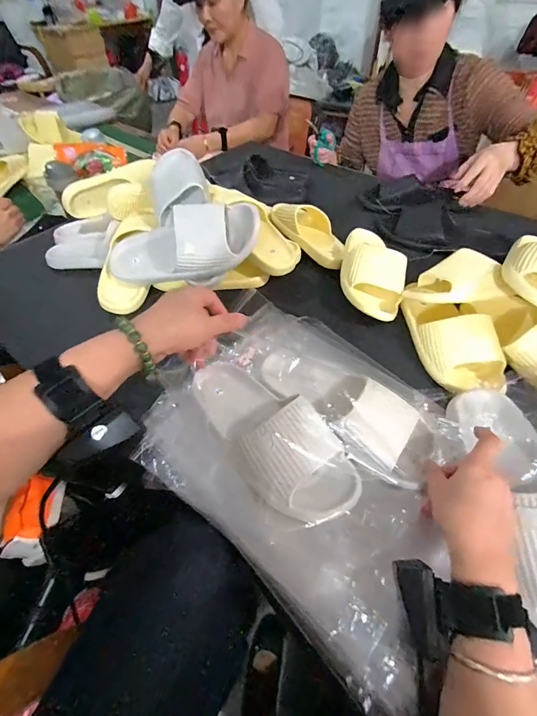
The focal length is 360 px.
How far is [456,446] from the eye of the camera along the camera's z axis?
0.442 metres

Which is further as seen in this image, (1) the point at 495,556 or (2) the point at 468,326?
(2) the point at 468,326

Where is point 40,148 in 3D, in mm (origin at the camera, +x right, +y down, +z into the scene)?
(-825, -759, 1290)

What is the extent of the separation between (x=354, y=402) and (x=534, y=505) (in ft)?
0.660

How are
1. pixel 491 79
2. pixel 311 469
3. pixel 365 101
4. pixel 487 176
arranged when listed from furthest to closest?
pixel 365 101
pixel 491 79
pixel 487 176
pixel 311 469

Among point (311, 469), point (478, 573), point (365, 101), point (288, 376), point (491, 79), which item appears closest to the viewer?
point (478, 573)

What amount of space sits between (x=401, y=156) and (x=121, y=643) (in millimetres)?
1306

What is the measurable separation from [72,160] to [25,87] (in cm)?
174.9

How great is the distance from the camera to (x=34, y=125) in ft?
4.128

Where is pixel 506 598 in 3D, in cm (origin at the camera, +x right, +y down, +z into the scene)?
(19.1, 19.3, 28.6)

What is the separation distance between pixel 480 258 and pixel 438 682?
0.555 meters

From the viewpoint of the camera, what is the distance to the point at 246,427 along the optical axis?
1.566 feet

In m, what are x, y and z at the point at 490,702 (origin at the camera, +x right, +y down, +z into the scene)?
(0.167, 0.259, 0.268)

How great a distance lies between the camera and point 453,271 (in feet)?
1.979

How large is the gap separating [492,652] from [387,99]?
1270 millimetres

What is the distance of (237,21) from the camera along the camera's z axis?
125.4 cm

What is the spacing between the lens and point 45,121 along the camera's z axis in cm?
127.5

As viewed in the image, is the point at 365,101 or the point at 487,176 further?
the point at 365,101

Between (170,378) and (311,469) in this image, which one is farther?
(170,378)

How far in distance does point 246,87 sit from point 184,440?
1.463 meters

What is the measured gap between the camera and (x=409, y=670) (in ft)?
1.028

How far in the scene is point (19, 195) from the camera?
4.086 ft

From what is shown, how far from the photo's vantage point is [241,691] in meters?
0.406
